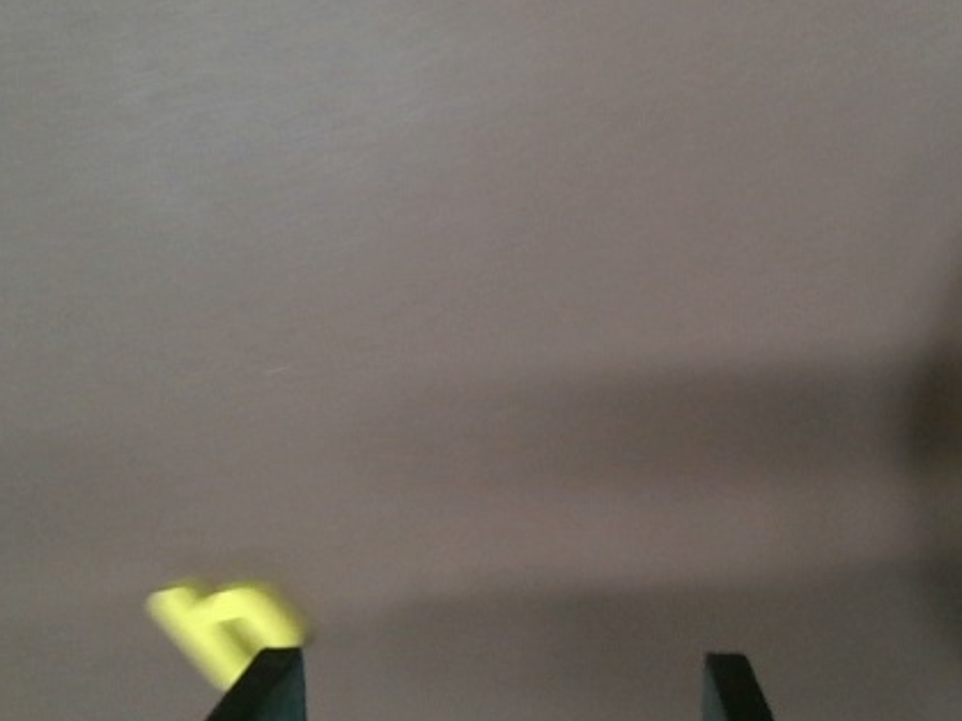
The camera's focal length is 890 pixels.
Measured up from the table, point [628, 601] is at 0.0 centimeters.
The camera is 23.1 centimeters above the table.
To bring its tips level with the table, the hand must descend 7.7 centimeters.
